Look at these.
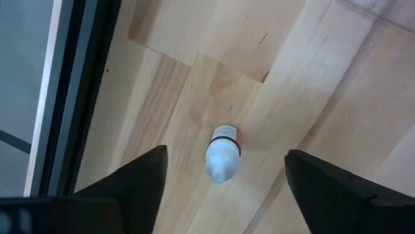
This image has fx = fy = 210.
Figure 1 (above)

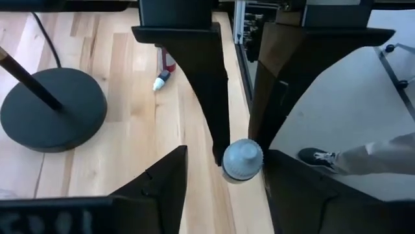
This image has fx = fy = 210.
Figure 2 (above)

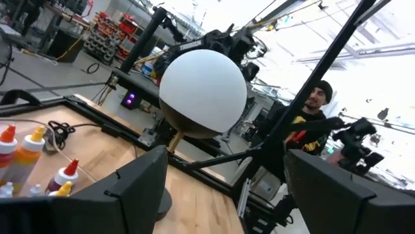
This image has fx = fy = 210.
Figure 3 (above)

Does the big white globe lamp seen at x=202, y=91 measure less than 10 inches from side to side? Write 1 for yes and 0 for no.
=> 1
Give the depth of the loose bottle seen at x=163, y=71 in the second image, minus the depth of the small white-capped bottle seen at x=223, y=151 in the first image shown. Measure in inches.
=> 12.4 inches
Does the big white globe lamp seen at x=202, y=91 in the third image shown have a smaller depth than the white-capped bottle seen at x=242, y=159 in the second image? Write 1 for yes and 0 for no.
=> 0
